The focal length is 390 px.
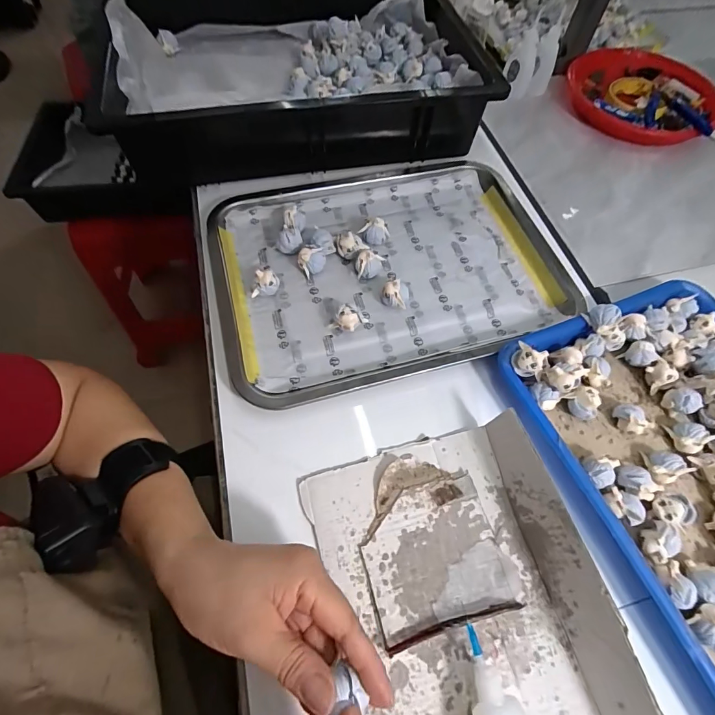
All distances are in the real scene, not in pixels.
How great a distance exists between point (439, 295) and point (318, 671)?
0.325 meters

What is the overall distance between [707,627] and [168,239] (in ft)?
3.889

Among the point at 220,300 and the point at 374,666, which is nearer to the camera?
the point at 374,666

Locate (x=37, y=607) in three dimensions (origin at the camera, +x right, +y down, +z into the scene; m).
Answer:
(-0.160, 0.125, 0.193)

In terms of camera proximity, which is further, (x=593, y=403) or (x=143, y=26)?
(x=143, y=26)

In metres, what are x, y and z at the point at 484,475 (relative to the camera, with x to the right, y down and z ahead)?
(0.105, 0.097, 0.317)

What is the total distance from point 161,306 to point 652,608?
179.6cm

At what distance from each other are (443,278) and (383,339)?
0.336 feet

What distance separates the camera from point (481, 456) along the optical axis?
324mm

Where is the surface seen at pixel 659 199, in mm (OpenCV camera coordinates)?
(379, -198, 485)

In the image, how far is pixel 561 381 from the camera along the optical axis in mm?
312

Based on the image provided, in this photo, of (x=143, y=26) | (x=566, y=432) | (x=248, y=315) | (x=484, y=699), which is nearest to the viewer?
(x=484, y=699)

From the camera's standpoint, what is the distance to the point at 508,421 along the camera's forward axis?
11.92 inches

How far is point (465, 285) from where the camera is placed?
1.348 feet

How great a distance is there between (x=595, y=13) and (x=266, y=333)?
2.110ft

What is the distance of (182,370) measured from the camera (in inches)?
55.89

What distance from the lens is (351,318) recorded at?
1.186 ft

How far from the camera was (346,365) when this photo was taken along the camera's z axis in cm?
36.6

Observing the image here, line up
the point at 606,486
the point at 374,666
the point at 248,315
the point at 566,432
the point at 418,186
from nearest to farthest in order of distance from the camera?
the point at 374,666 < the point at 606,486 < the point at 566,432 < the point at 248,315 < the point at 418,186

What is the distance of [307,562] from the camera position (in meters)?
0.227

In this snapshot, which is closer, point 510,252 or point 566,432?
point 566,432

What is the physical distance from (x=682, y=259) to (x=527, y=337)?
25.0cm

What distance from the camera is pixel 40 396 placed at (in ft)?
0.913
